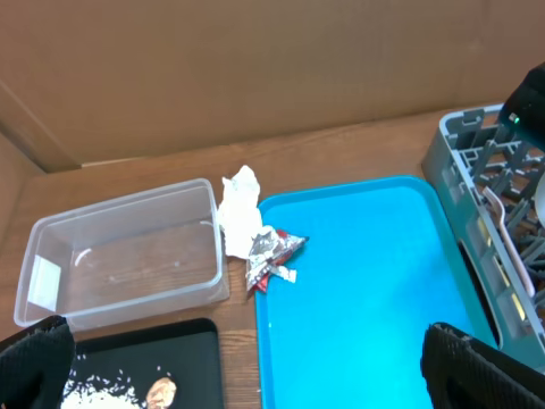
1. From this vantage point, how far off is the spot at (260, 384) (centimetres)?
~49.5cm
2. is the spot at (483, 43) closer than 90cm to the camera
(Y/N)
Y
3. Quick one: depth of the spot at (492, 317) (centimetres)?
~49.9cm
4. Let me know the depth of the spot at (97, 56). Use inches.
~23.3in
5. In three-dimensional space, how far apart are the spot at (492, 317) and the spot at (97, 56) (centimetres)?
~70.6cm
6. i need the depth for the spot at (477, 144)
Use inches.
~24.8in
